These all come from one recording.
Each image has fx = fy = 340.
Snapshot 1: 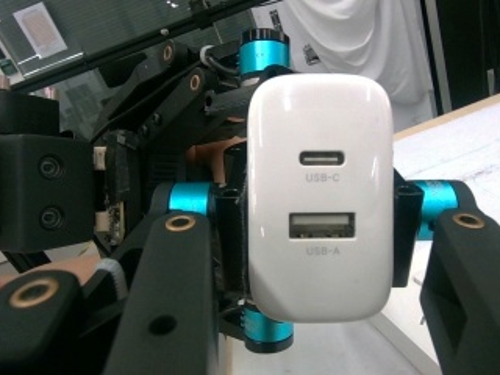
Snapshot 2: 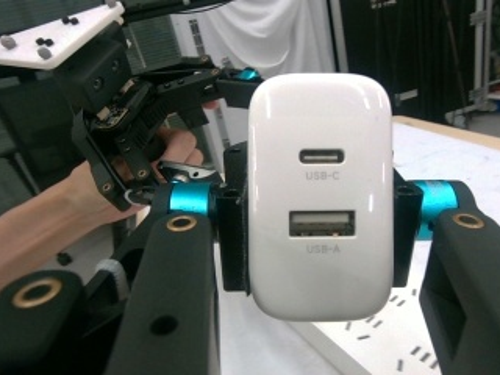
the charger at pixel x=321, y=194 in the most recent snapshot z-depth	7.6 centimetres
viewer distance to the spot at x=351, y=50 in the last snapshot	177.3 centimetres
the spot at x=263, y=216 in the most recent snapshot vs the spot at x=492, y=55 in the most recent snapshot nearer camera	The spot at x=263, y=216 in the most recent snapshot
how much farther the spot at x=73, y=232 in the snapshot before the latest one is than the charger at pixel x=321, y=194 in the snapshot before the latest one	5.2 centimetres
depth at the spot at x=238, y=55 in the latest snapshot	172.4 centimetres
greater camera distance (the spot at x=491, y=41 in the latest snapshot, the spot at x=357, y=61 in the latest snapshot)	The spot at x=491, y=41 in the latest snapshot
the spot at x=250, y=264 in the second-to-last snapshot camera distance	8.3 centimetres
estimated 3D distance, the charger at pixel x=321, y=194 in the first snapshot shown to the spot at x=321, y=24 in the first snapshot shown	173.8 centimetres
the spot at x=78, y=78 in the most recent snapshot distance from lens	21.1 centimetres
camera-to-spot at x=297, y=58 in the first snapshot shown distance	166.1 centimetres
